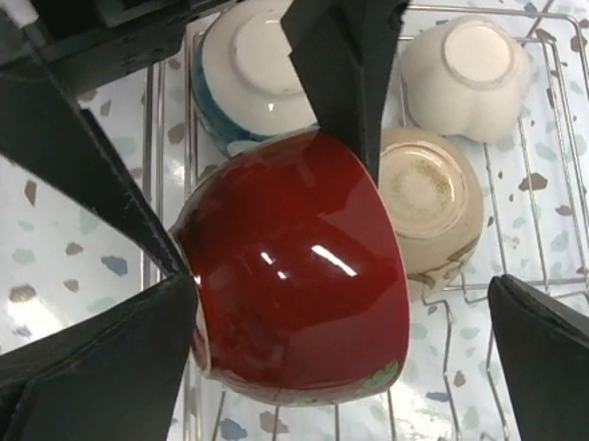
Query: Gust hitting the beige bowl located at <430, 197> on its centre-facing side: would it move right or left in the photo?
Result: right
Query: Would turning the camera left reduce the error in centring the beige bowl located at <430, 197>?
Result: no
